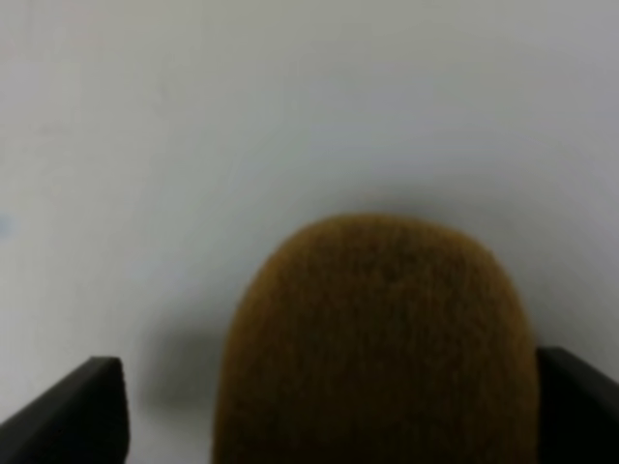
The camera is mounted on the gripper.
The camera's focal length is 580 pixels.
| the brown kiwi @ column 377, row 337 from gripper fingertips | 3 centimetres. |
